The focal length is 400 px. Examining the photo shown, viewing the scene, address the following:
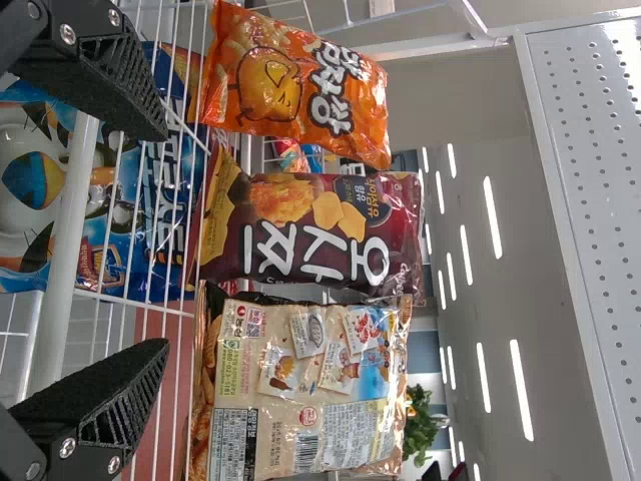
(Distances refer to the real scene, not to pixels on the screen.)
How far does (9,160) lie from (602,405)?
0.572 meters

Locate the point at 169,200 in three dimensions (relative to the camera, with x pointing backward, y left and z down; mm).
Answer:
(-396, 156, -37)

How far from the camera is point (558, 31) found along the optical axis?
46.6 centimetres

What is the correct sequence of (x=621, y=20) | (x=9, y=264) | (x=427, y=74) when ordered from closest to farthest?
(x=9, y=264) → (x=621, y=20) → (x=427, y=74)

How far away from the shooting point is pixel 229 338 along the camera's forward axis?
1.053 ft

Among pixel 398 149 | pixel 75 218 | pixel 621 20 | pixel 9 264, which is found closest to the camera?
pixel 75 218

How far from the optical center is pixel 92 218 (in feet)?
1.231

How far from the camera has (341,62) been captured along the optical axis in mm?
444

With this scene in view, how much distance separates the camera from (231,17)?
40.5 cm

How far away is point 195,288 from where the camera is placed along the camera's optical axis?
34.8 centimetres

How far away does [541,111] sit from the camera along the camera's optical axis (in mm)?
437

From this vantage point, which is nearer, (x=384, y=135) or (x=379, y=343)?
(x=379, y=343)

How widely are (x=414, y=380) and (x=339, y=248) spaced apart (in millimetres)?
7931

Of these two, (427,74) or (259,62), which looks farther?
(427,74)

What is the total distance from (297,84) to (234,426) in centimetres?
33.1

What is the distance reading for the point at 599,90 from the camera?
0.426 m

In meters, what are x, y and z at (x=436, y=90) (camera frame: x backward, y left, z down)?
(-1.908, -0.539, -0.717)

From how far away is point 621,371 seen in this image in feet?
1.118

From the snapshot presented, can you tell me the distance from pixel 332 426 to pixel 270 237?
170 mm

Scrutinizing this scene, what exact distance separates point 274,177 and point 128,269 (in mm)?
162

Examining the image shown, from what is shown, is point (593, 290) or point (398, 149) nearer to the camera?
point (593, 290)

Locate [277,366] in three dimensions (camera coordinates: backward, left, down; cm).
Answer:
(-32.2, 3.8, 10.5)
